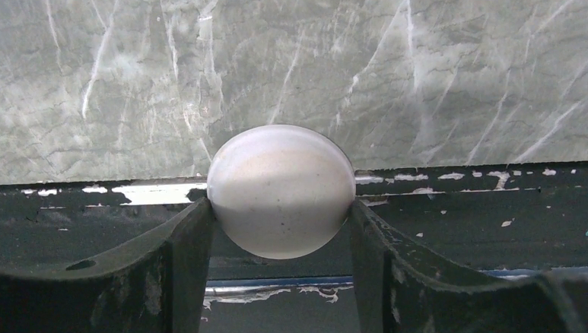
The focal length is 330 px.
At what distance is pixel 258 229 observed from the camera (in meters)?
0.14

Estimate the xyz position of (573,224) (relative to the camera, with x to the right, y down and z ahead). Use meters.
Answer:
(0.135, 0.028, 0.155)

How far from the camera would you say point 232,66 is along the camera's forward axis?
0.401 feet

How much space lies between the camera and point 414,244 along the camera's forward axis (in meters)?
0.09

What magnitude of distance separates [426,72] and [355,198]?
0.06 meters

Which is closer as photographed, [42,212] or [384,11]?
[384,11]

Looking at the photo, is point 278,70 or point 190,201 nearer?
point 278,70

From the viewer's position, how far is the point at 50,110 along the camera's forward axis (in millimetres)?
131

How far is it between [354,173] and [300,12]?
6.8cm

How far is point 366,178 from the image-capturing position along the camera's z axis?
5.68 inches

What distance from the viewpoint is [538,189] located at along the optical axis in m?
0.15

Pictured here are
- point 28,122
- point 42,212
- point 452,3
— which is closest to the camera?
point 452,3

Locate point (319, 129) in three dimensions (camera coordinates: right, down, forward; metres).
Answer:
(0.010, -0.015, 0.134)

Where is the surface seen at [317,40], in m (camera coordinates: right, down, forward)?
(0.009, -0.045, 0.118)

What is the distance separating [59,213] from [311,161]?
0.398 feet

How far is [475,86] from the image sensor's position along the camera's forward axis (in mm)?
125

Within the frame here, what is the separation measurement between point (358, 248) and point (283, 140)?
5.1 cm

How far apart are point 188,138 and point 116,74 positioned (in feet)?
0.12

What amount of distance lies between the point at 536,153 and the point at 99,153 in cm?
18.7

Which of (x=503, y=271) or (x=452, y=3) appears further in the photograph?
(x=503, y=271)

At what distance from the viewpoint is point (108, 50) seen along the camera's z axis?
0.12 metres

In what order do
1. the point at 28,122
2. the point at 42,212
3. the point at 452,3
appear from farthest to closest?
the point at 42,212 → the point at 28,122 → the point at 452,3

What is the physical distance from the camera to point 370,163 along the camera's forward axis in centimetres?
14.1
